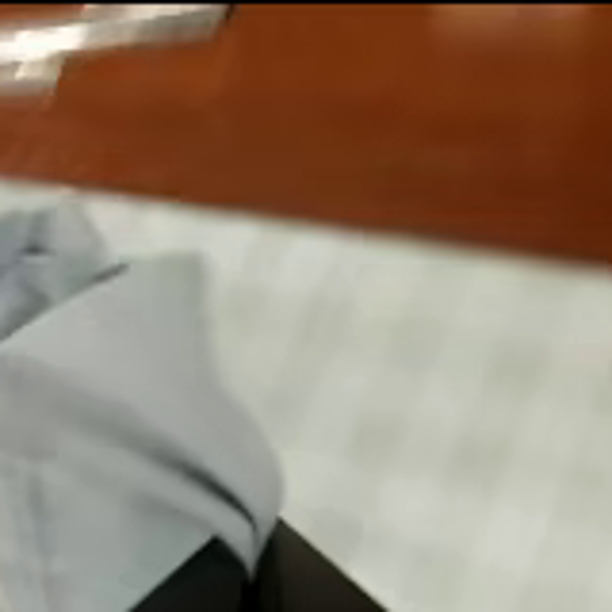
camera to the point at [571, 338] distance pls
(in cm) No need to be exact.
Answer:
around 61 cm
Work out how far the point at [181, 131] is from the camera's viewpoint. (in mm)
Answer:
around 835 mm
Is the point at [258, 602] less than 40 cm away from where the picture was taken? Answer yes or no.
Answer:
yes
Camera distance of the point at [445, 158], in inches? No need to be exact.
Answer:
around 28 in
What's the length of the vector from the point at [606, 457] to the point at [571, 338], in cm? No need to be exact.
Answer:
around 8 cm
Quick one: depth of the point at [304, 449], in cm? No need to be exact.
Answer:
around 63 cm
